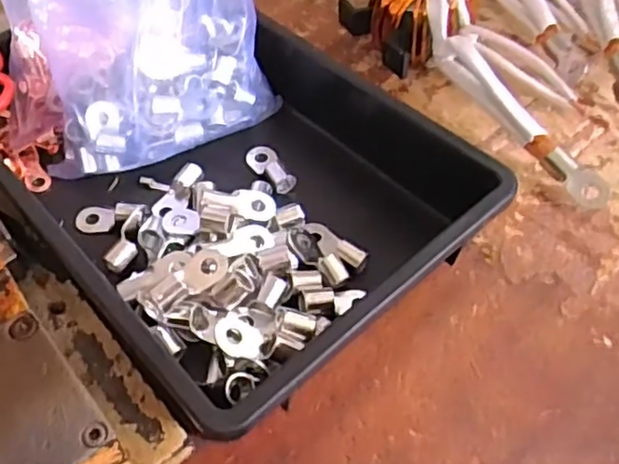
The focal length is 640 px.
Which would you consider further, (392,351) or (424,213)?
(424,213)

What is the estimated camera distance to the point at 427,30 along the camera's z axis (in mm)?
544

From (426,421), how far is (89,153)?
0.289 meters

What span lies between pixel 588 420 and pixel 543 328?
61 mm

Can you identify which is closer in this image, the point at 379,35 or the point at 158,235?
the point at 158,235

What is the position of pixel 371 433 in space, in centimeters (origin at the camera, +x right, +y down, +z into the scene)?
(3.4, 11.4, 37.2)

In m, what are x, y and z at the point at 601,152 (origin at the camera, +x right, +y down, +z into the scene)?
(0.226, -0.063, 0.529)

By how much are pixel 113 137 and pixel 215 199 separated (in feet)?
0.288

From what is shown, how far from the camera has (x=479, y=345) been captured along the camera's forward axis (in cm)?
41.6

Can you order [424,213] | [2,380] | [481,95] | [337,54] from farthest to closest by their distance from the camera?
[337,54] > [481,95] > [424,213] > [2,380]

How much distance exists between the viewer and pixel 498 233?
0.468 m

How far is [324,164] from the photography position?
507mm

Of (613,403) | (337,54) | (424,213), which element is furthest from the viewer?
(337,54)

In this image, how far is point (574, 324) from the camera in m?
0.427

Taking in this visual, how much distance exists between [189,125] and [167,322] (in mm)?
160

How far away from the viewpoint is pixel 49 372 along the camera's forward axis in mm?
289

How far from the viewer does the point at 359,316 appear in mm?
346

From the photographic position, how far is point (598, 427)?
38.5 cm

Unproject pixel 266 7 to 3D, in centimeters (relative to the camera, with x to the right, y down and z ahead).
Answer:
(-4.3, -21.7, 61.5)

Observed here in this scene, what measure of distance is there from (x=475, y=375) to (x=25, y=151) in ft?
1.176

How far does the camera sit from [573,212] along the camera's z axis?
1.593ft

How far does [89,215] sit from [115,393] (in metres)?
0.144

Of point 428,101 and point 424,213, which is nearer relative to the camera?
point 424,213
